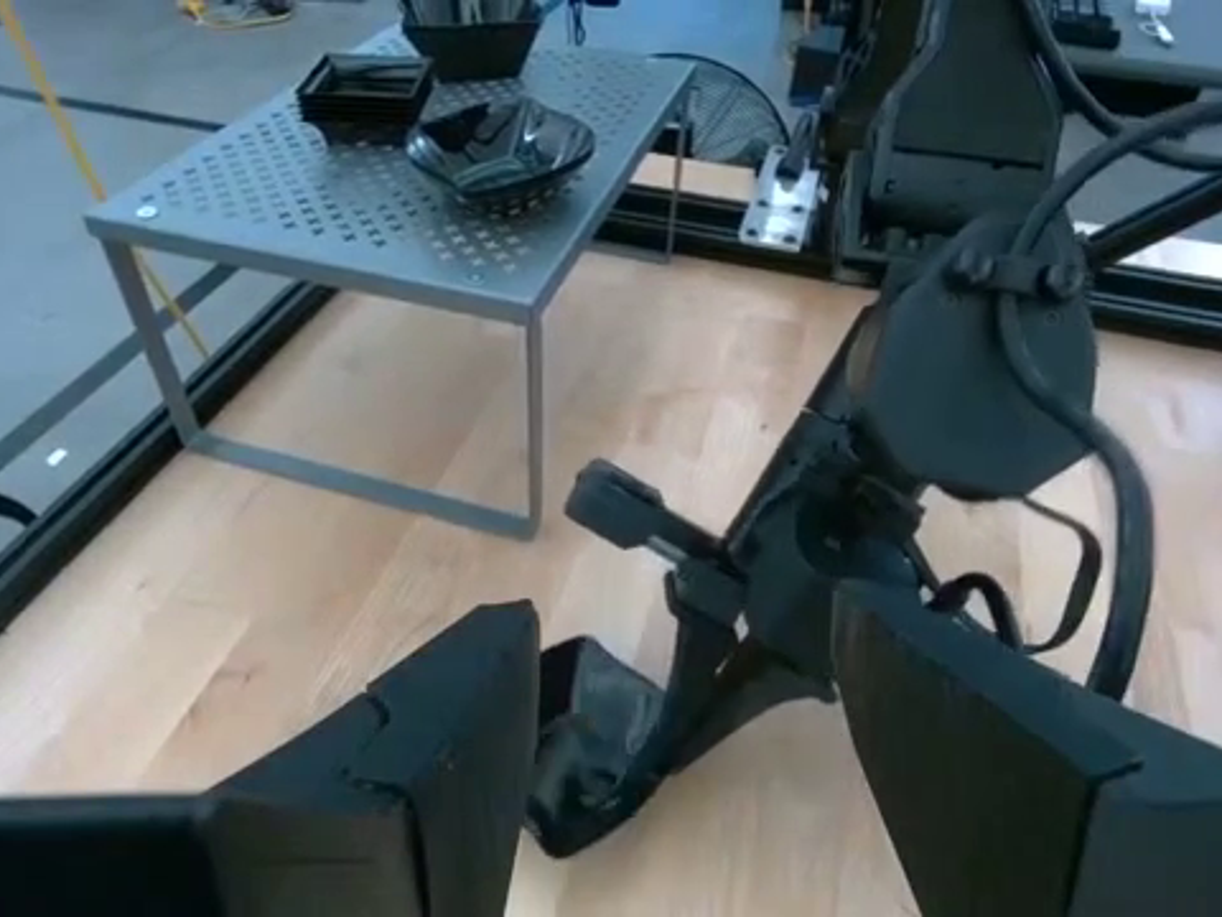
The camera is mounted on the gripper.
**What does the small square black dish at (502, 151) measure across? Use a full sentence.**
The estimated width of the small square black dish at (502, 151) is 5.6 cm.

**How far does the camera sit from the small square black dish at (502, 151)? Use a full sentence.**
The small square black dish at (502, 151) appears at a camera distance of 39.2 cm.

